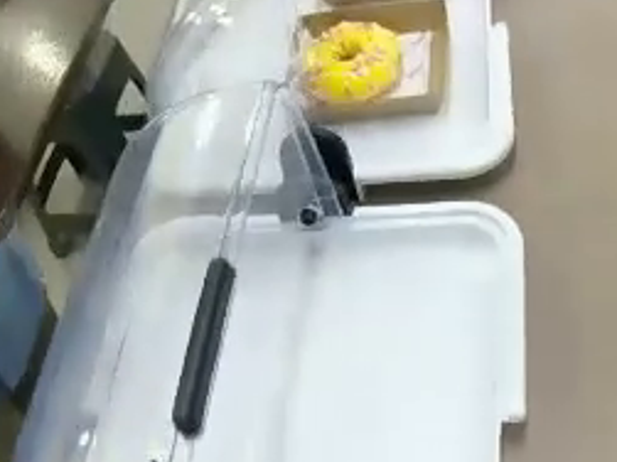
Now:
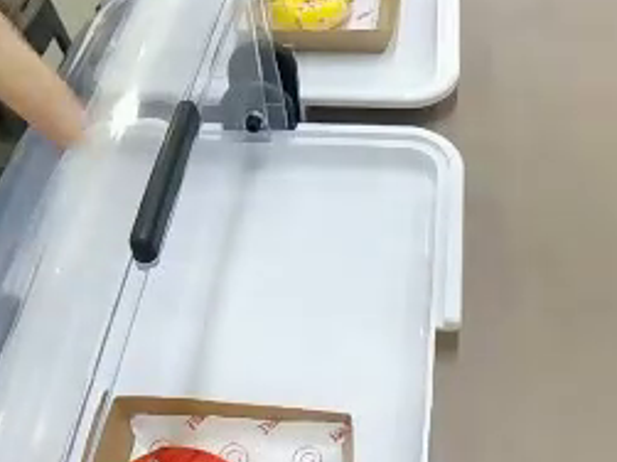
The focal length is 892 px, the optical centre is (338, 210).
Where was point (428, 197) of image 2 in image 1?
[488, 277]
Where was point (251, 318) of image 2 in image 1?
[321, 420]
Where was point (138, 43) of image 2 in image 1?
[169, 188]
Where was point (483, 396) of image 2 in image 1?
out of view
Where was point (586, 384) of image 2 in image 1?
out of view
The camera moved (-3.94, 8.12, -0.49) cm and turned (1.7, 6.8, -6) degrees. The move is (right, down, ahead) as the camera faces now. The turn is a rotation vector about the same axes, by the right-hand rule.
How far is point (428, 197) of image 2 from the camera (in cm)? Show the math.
Same point in image 1: (488, 277)
Lens distortion: small
Corrected for the turn = (488, 277) rotated by (-1.7, -6.8, 6) degrees = (372, 312)
Disparity in y = 312 - 197 = 115 px
Pixels from centre = 312 - 210 = 102 px
Depth = (focal length * move down - pixels from centre * move ahead) / disparity = (892 * 8.12 - 102 * (-0.49)) / 115 = (7243.04 - (-49.98)) / 115 = 7293.02 / 115 = 63.4 cm
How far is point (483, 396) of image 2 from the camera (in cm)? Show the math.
Same point in image 1: out of view, so can't triangulate
Estimated depth: about 53.3 cm
